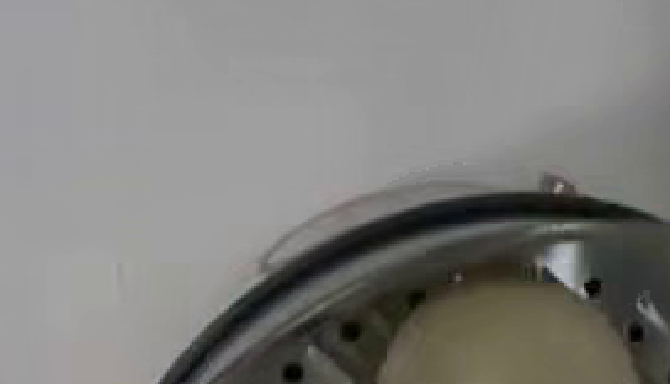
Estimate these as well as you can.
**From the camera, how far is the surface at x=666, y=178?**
Roughly 42.2 centimetres.

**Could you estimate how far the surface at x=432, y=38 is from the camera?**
The camera is 40.7 centimetres from the surface at x=432, y=38.

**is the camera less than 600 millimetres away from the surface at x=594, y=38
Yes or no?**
yes

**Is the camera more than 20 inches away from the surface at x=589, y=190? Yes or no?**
no

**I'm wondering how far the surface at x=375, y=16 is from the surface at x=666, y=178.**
Somewhere around 17.9 centimetres.

